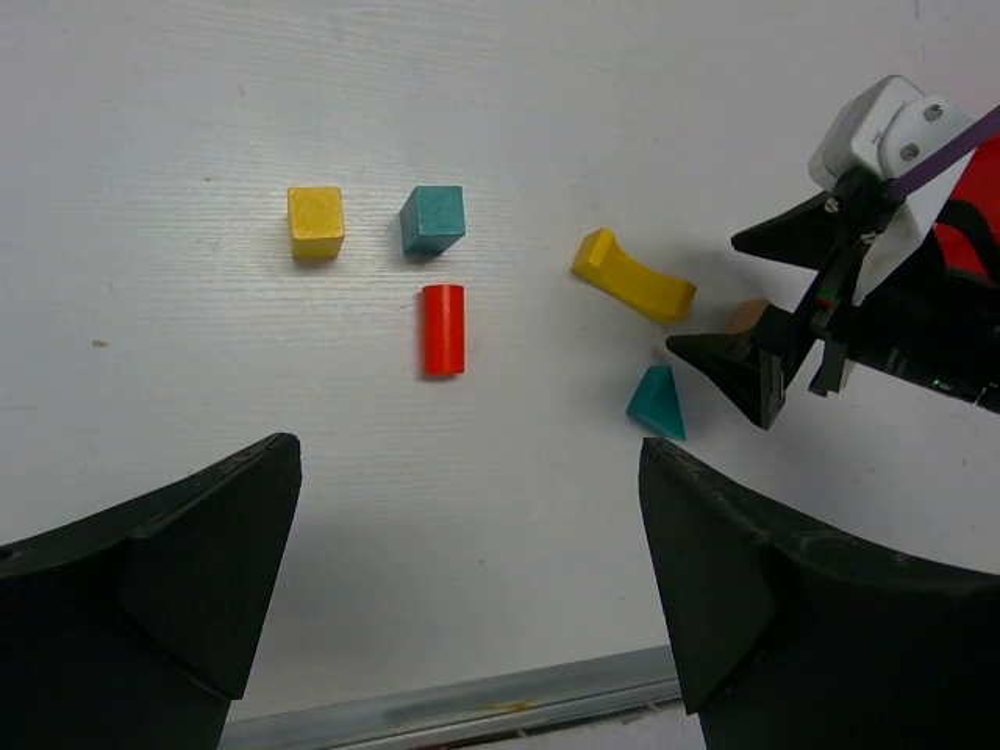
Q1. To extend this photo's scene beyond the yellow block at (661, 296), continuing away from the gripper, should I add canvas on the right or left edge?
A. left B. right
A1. B

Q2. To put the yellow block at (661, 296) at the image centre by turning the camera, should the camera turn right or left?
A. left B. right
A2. B

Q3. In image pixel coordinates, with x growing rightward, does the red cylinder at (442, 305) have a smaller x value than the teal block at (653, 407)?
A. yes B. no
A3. A

